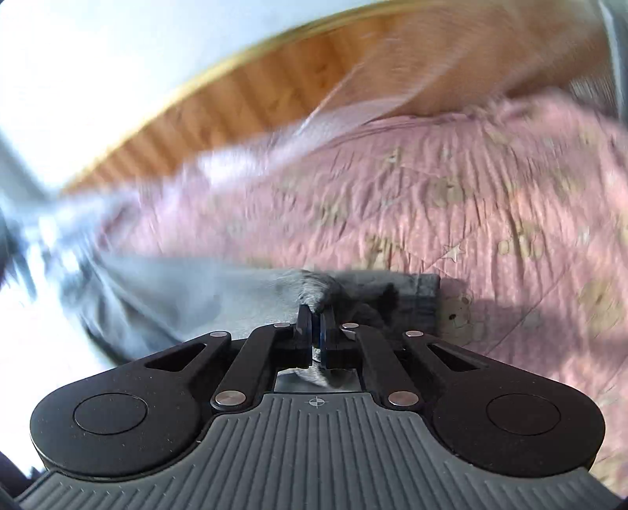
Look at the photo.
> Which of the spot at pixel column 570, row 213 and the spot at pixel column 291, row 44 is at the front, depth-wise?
the spot at pixel column 570, row 213
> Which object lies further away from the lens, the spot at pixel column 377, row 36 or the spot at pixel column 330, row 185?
the spot at pixel column 330, row 185
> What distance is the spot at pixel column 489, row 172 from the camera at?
344 millimeters
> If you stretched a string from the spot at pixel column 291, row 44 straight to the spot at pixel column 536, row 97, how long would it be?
405 millimeters
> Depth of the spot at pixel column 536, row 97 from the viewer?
333 millimeters
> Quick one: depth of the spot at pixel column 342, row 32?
332 millimeters
